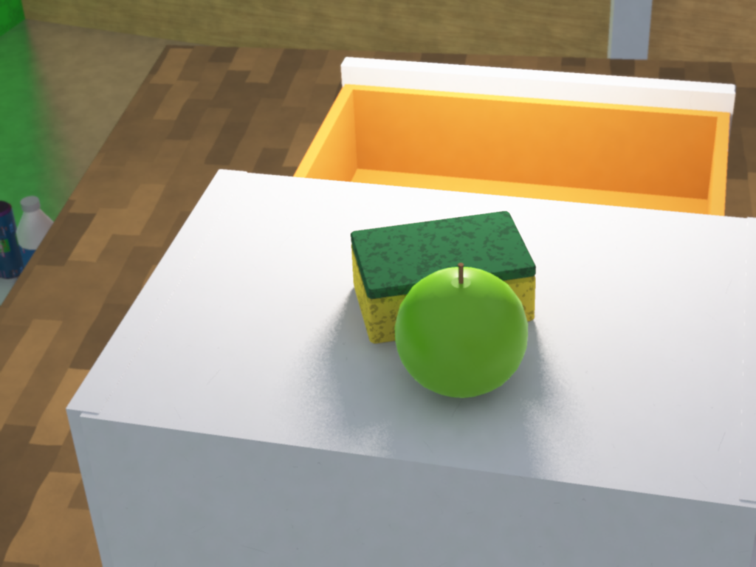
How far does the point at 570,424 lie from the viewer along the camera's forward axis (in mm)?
621

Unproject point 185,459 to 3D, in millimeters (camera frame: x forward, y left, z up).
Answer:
(639, 92, -84)

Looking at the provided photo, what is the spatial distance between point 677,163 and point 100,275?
3.080 feet

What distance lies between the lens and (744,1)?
3.642 metres

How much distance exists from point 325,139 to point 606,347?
0.322m

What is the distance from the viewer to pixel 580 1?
3.823 m

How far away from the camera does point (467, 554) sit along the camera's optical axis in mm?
631

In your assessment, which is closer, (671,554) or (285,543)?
(671,554)

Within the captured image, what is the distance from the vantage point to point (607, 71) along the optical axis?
2.095 meters

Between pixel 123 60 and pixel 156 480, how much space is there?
3845mm

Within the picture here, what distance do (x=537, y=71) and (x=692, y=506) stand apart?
1.476ft

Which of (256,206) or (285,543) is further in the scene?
(256,206)

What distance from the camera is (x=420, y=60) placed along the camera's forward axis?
7.064ft

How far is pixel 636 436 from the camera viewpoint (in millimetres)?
612

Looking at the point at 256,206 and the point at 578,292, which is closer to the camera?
the point at 578,292

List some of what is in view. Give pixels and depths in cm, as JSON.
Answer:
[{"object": "sponge", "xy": [432, 252], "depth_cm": 67.9}]

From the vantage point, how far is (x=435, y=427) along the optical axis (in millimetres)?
622

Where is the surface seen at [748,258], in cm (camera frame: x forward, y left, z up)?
(72.2, -20.1, 1.4)
